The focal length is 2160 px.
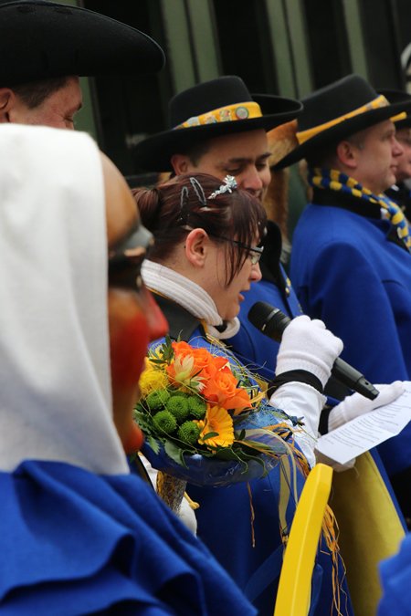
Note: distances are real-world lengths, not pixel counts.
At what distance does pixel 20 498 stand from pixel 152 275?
275 cm

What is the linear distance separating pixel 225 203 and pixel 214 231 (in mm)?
97

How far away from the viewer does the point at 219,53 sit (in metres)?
11.0

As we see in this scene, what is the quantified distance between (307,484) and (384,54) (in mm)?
10418

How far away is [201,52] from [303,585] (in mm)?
7573

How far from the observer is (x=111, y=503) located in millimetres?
2398

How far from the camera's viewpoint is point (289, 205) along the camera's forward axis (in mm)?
10844

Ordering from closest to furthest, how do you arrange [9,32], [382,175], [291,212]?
[9,32], [382,175], [291,212]

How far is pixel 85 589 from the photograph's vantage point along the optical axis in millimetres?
2221

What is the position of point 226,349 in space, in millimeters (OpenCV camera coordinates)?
(54, 103, 5410)

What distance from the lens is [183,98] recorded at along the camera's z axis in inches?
309

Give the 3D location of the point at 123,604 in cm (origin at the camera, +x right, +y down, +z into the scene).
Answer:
(-9, 31, 227)

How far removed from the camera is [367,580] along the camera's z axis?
5602 mm

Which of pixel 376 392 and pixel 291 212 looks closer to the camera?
pixel 376 392

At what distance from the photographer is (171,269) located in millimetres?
5187

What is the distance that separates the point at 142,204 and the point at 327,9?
805cm

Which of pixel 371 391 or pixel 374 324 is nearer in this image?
pixel 371 391

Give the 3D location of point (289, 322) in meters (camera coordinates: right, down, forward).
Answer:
(0.22, 0.04, 5.67)

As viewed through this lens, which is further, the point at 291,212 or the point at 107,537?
the point at 291,212

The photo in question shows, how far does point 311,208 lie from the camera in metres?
8.23

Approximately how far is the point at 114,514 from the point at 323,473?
1106 mm

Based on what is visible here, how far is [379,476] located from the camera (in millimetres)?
5840

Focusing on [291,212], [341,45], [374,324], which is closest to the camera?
[374,324]
